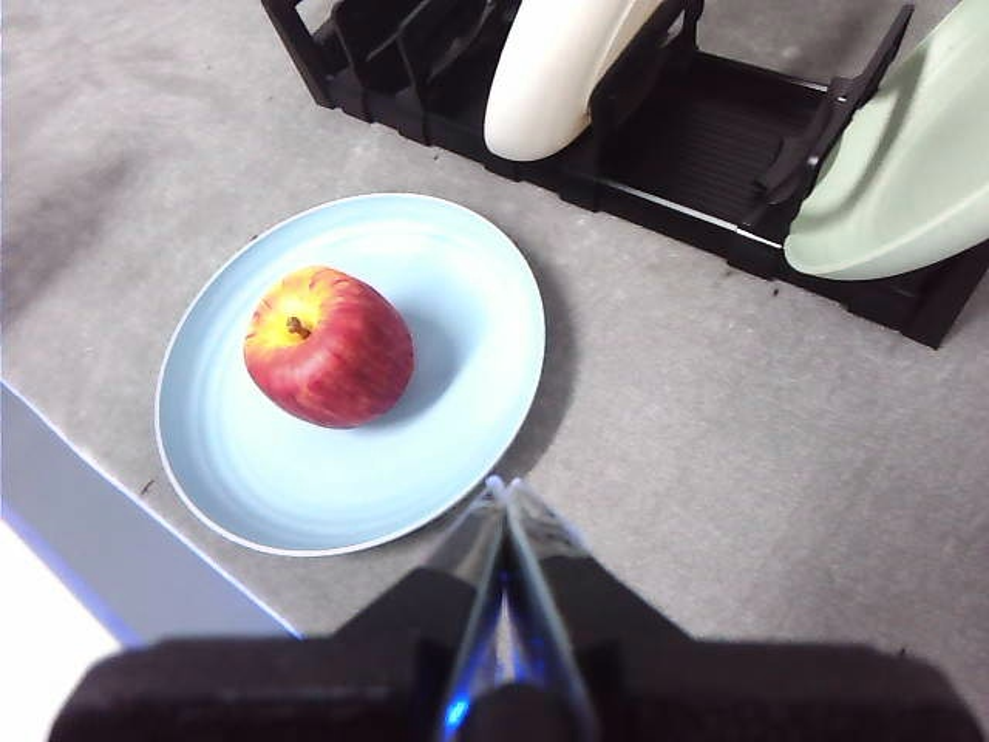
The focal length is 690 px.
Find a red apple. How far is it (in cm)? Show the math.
Position in the image: (329, 347)
Opposite edges: (259, 300), (398, 399)
Span in the image = √((398 - 259)² + (399 - 300)²) = 171 px
Actual span ≈ 7.6 cm
Distance = focal length × actual span / span in the image = 690 × 7.6 / 171 = 30.7 cm
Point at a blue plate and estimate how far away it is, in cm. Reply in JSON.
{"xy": [447, 311], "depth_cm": 37.3}
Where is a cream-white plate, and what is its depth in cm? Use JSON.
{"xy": [547, 70], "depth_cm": 27.2}
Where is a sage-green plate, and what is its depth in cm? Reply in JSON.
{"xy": [912, 147], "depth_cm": 33.4}
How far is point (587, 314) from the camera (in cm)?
35.9
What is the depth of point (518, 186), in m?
0.410
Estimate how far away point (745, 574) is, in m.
0.286
